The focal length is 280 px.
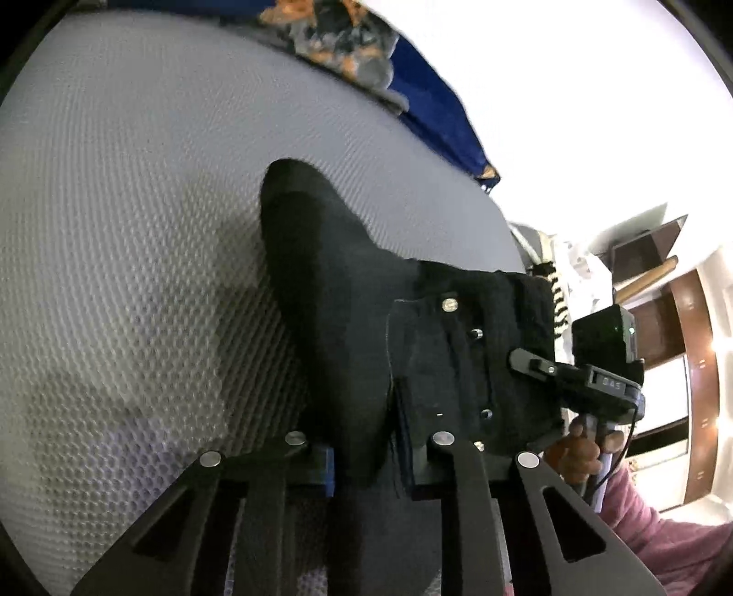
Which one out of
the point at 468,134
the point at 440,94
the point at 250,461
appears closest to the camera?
the point at 250,461

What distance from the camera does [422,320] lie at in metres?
0.177

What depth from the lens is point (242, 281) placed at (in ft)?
0.532

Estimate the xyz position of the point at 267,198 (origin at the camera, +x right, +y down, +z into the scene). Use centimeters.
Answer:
(-5.7, -6.3, 14.5)

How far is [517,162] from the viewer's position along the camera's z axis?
62.8 cm

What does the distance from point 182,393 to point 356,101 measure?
42.0 centimetres

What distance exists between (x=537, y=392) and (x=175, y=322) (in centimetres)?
24.0

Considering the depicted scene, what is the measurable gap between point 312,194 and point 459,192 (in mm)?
438

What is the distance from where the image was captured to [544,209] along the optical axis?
0.847m

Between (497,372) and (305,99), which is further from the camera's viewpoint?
(305,99)

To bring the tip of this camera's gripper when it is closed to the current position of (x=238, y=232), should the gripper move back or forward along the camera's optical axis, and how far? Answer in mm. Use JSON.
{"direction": "forward", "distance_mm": 39}

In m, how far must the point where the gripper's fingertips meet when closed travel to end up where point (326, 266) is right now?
0.058

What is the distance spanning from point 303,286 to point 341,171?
0.191m

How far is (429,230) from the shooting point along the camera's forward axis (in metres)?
0.352

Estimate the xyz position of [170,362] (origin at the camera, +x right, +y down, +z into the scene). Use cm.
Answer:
(-10.4, 2.8, 12.1)

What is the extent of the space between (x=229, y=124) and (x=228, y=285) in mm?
149

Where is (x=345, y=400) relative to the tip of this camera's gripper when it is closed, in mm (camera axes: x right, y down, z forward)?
(-9, 2, -20)

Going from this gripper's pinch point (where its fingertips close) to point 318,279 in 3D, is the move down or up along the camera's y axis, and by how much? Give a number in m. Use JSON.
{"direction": "up", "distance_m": 0.048}

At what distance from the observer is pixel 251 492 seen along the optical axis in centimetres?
6.2

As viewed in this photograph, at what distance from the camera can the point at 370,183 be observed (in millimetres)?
293

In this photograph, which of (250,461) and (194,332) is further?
(194,332)

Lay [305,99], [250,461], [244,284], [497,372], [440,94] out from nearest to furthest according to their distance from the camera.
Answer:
[250,461] < [244,284] < [497,372] < [305,99] < [440,94]

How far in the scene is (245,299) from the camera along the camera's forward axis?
0.162 meters

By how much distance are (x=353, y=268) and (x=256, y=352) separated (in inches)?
3.03

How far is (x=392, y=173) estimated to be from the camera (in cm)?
33.5

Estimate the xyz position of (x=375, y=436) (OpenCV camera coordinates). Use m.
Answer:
(0.003, 0.053, 0.111)

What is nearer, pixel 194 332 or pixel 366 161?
pixel 194 332
